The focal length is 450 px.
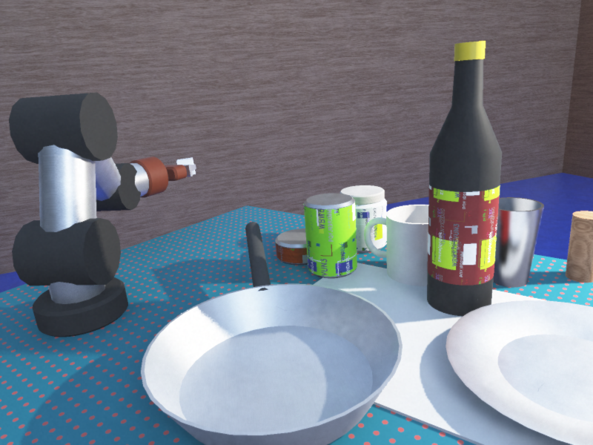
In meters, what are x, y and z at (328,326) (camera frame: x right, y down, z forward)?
(0.037, 0.118, 0.509)

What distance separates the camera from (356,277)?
2.125 feet

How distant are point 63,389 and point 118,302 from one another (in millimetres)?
143

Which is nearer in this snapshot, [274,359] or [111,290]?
[274,359]

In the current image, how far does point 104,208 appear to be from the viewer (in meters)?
0.80

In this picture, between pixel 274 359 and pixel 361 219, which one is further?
pixel 361 219

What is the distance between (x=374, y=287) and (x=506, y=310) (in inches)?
6.68

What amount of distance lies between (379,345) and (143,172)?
1.944 feet

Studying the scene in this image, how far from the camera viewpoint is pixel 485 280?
516 mm

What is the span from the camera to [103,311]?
1.835ft

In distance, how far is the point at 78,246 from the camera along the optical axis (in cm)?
52.6

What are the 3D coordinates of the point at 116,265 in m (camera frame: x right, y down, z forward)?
(-0.239, 0.058, 0.596)

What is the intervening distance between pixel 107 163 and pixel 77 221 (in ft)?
0.50

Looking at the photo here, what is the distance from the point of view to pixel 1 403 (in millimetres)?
438

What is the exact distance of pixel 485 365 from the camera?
0.42 m

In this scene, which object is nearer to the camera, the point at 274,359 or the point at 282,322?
the point at 274,359

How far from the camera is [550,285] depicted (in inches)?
23.11
